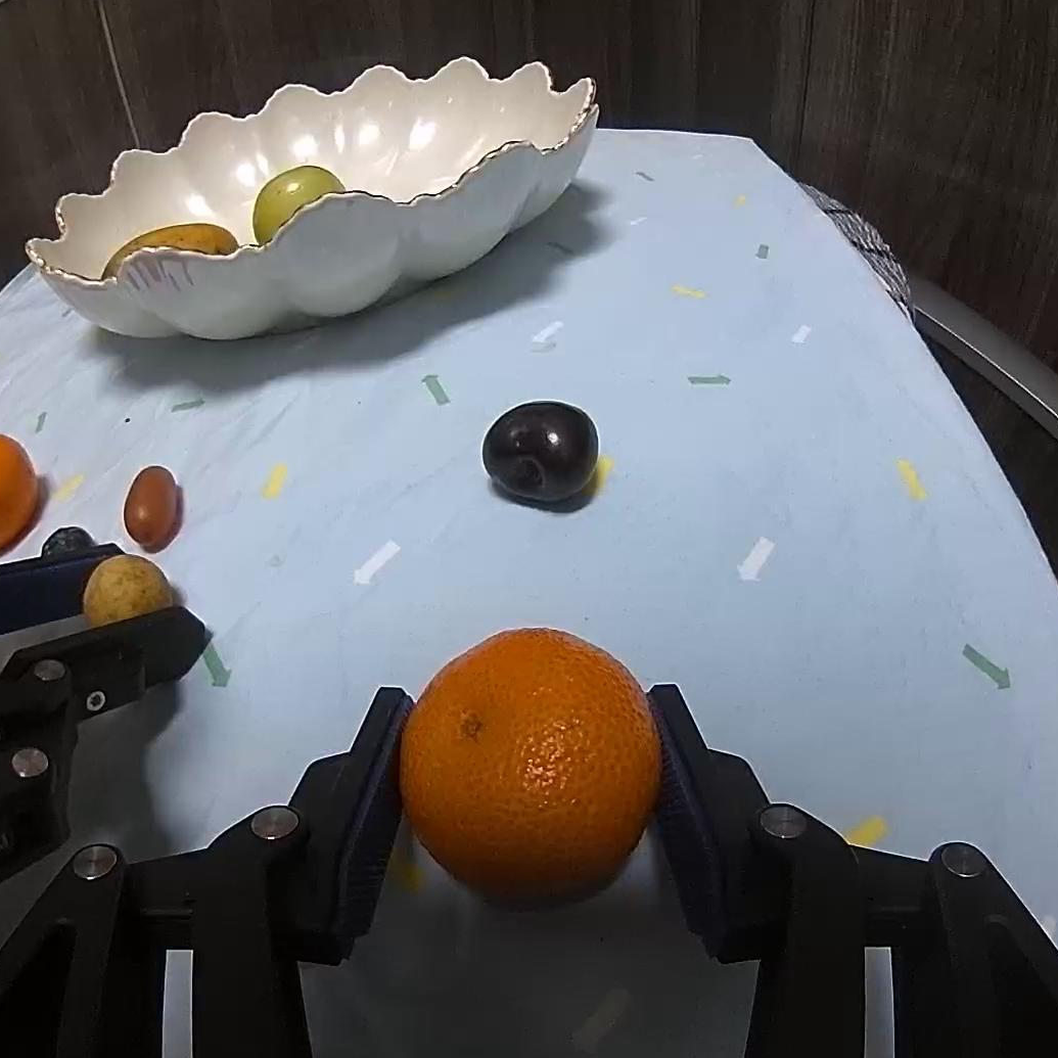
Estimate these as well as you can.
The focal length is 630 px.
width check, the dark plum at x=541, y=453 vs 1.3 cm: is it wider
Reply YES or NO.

YES

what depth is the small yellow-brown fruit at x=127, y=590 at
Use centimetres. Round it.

14 cm

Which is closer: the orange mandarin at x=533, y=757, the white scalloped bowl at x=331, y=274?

the orange mandarin

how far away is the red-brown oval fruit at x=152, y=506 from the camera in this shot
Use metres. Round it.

0.16 m

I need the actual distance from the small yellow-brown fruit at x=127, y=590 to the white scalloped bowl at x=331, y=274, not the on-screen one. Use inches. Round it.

5 in

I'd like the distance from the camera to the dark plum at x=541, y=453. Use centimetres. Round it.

15 cm

